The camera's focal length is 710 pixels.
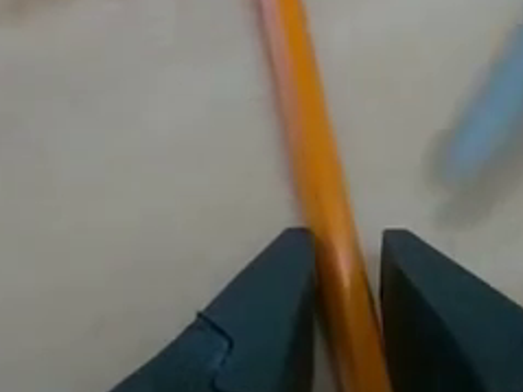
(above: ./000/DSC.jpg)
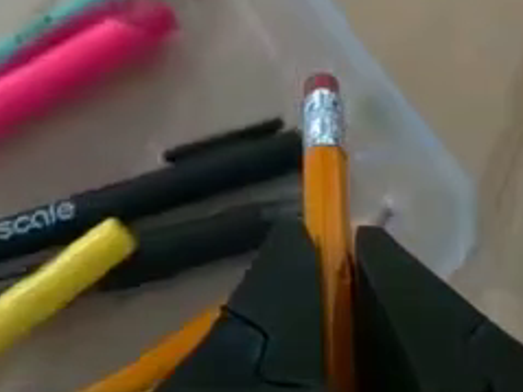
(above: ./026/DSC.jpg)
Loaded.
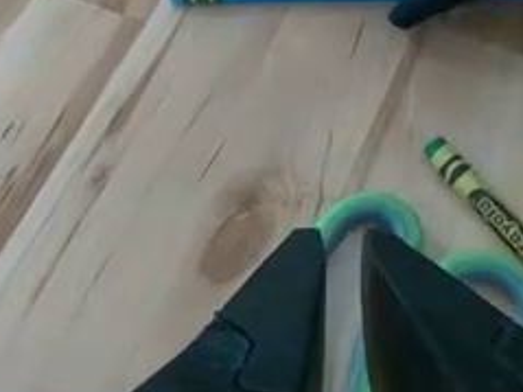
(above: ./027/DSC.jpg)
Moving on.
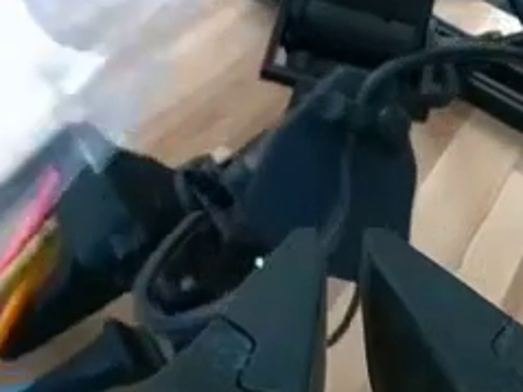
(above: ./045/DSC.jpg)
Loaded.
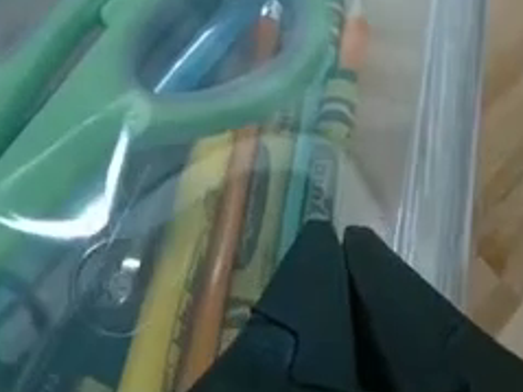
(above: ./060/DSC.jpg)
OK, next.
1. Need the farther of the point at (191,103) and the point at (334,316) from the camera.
point at (191,103)
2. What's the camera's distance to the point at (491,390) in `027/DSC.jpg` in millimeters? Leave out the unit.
62
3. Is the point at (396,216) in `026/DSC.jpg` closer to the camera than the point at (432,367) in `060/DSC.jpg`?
No
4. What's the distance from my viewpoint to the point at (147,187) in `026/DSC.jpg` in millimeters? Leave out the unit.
168
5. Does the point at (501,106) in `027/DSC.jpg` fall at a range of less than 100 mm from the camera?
No
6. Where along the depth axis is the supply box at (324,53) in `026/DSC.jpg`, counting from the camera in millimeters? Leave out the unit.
185
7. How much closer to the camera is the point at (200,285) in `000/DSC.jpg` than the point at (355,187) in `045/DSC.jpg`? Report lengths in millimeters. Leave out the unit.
182
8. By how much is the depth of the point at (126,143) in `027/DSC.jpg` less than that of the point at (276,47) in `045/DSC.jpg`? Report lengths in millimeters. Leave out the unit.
88
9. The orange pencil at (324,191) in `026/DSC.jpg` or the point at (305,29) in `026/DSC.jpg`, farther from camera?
point at (305,29) in `026/DSC.jpg`
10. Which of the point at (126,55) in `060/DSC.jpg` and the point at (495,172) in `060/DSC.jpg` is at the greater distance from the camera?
point at (495,172) in `060/DSC.jpg`
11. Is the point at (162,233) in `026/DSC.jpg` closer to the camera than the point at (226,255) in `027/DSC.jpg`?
Yes
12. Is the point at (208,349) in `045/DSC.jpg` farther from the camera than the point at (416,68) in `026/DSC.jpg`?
No
